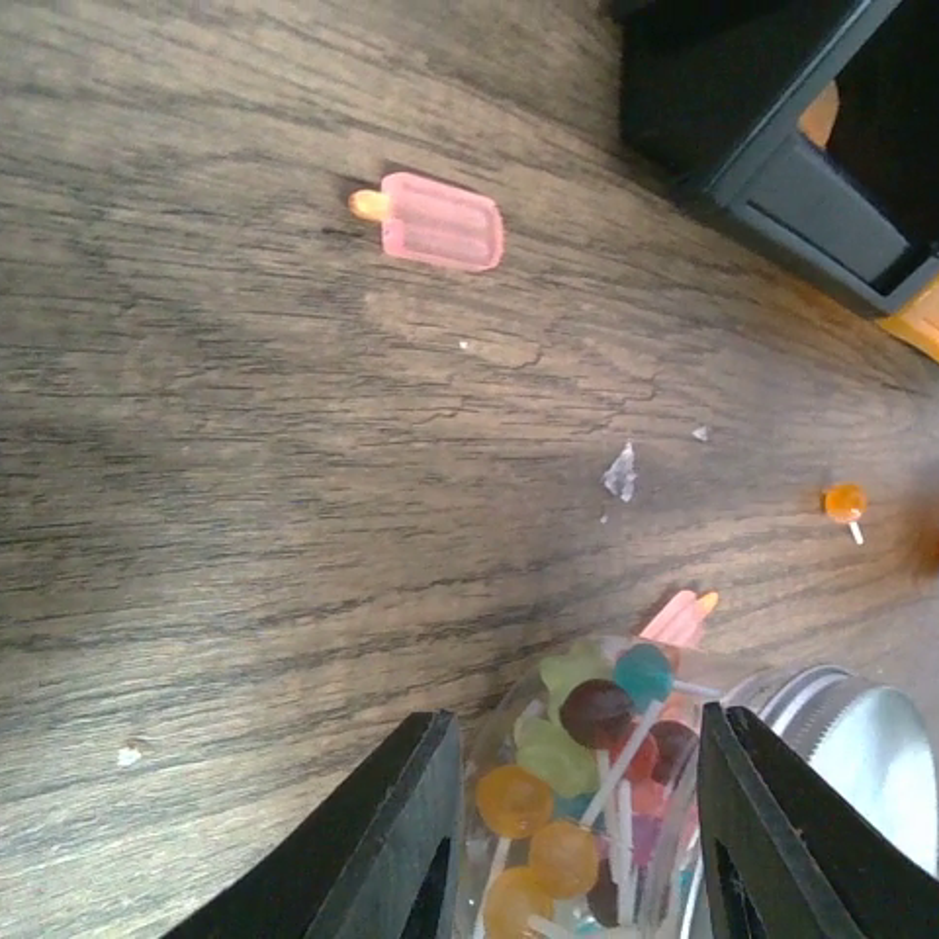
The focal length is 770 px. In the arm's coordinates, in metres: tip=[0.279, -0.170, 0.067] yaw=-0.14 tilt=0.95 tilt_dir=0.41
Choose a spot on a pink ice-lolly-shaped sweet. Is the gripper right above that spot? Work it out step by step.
Pink ice-lolly-shaped sweet: pixel (437, 223)
Where the gripper would land: (321, 677)
Gap right in the picture ≈ 0.022 m
Gap up in the picture ≈ 0.084 m
Picture right, in the arm's axes = (cos(yaw), sin(yaw)) = (cos(-0.14), sin(-0.14)) = (0.990, -0.140)
Picture up, in the arm's axes = (-sin(yaw), cos(yaw)) = (0.140, 0.990)
Move = gap right × picture right + gap up × picture up = 0.022 × (0.990, -0.140) + 0.084 × (0.140, 0.990) = (0.034, 0.080) m
Goal = tip + move = (0.279, -0.170) + (0.034, 0.080) = (0.313, -0.090) m
Distance to move = √(0.034² + 0.080²) = 0.087 m
Lined up (within 0.02 m)? 0.087 ≥ 0.02, so no
